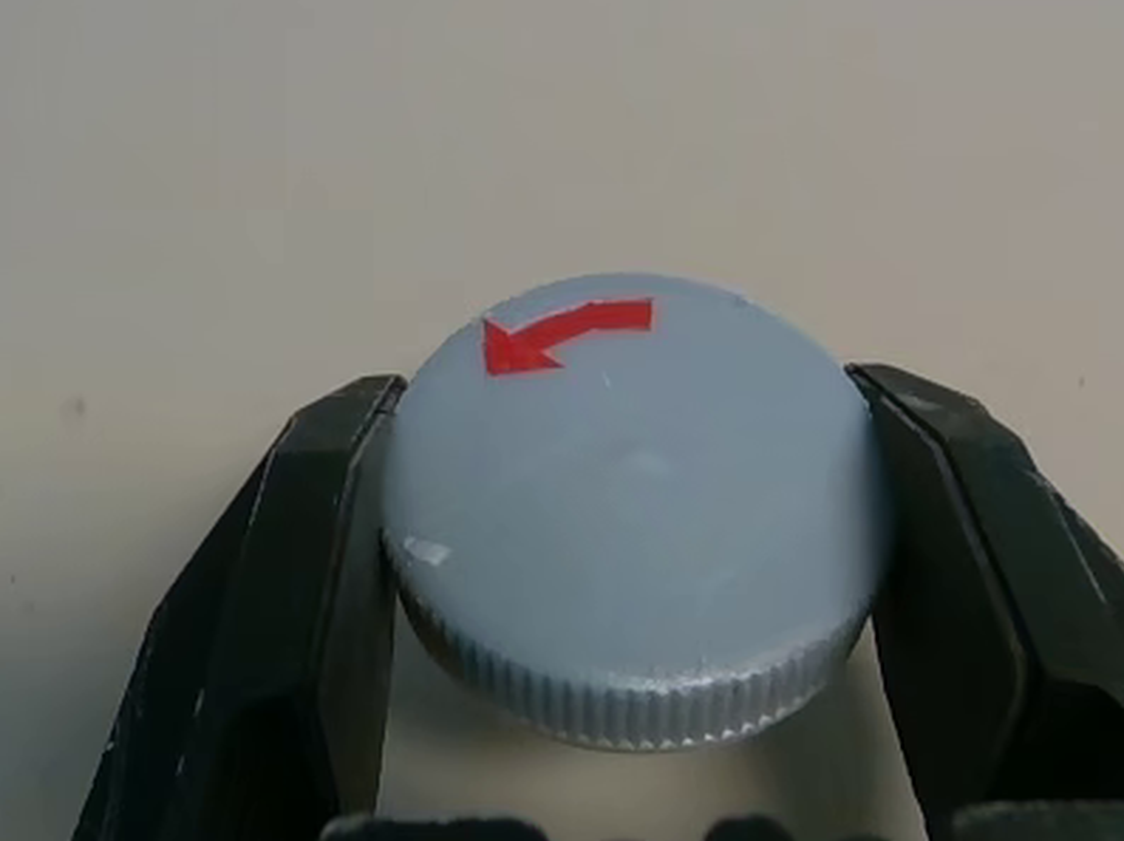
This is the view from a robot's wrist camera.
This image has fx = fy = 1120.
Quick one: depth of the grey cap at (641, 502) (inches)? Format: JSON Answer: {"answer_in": 4.1}
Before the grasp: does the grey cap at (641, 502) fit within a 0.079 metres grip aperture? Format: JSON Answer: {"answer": true}
